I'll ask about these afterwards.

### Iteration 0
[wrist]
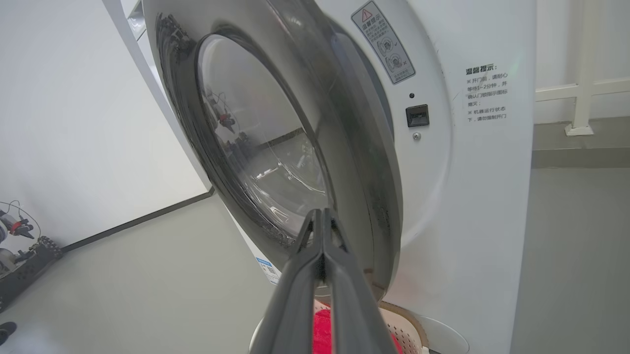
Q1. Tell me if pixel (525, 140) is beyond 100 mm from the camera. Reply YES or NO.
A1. YES.


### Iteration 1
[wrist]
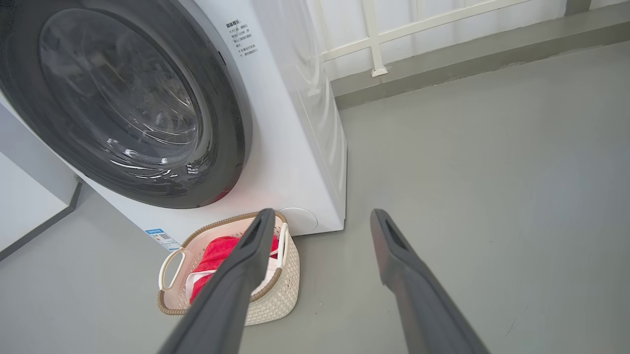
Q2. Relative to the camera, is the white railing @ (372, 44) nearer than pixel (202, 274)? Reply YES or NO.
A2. NO.

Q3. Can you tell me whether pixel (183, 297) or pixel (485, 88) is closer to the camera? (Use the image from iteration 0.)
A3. pixel (485, 88)

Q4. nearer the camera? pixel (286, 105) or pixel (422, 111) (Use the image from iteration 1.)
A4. pixel (286, 105)

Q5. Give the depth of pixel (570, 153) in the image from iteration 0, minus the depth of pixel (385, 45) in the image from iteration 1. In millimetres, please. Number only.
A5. -434

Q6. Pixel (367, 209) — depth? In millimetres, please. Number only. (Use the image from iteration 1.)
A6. 660

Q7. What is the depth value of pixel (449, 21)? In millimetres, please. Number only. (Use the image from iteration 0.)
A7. 189

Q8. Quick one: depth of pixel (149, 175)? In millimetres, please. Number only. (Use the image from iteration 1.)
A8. 529

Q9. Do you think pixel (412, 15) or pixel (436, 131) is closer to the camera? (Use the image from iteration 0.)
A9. pixel (412, 15)

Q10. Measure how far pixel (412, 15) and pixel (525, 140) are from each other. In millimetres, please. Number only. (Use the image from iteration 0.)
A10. 144

